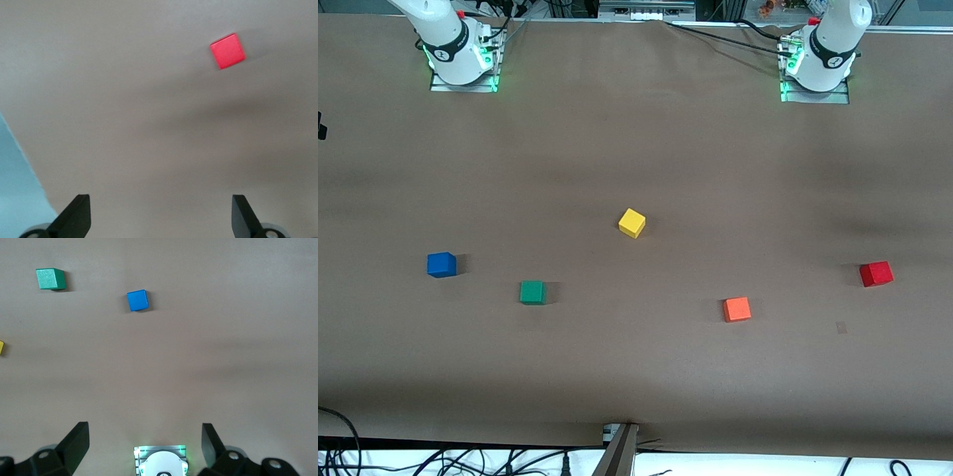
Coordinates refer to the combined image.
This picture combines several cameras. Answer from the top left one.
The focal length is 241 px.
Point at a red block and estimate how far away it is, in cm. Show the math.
Pixel: (227, 51)
Edge pixels: (214, 57), (241, 45)
Apparent size = √((241 - 214)² + (57 - 45)²) = 30 px
True size ≈ 5.0 cm
Distance from the camera = focal length × true size / apparent size = 241 × 5.0 / 30 = 40.2 cm
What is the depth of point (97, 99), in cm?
54.7
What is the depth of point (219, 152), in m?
0.538
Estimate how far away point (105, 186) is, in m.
0.630
